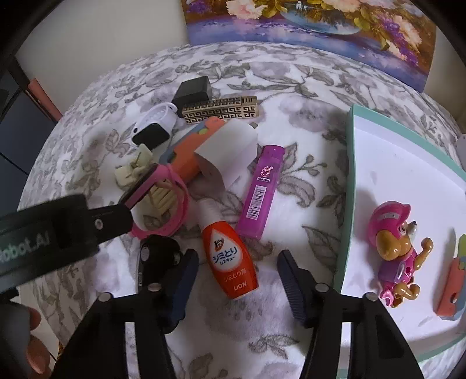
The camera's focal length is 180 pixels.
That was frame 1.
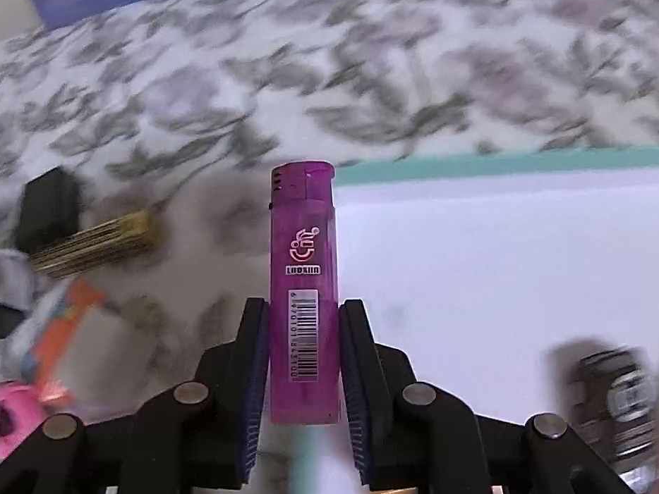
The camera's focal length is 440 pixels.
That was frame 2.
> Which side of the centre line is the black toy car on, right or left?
right
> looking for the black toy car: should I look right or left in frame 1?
left
